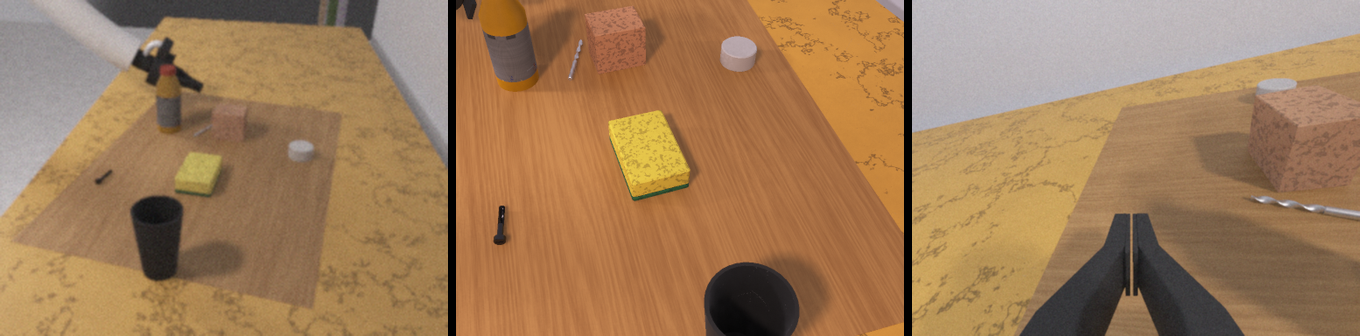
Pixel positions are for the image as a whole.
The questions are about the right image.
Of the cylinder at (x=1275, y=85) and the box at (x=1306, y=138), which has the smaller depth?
The box is the nearer one.
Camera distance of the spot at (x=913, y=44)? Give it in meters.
About 0.501 meters from the camera.
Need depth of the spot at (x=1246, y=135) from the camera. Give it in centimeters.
Somewhere near 23.7 centimeters.
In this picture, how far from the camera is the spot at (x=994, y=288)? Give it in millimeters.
Roughly 145 millimeters.
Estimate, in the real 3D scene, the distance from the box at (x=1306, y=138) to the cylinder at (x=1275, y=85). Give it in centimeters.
They're about 18.7 centimeters apart.
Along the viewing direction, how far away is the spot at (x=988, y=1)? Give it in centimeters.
It's roughly 46.2 centimeters from the lens.
